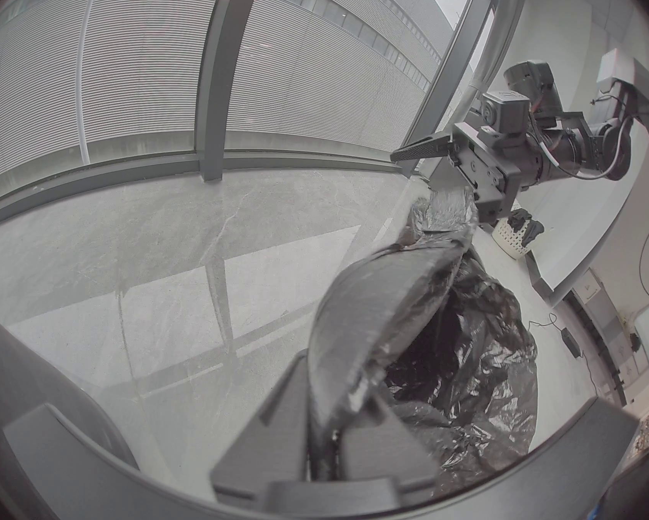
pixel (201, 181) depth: 56.5 cm
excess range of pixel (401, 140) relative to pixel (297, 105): 61.9 cm
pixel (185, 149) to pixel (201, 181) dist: 17.0 cm
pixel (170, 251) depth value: 35.9 cm
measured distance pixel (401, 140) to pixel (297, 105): 97.3 cm
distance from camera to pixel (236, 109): 57.2 cm
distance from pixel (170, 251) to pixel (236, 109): 57.4 cm
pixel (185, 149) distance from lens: 56.5 cm
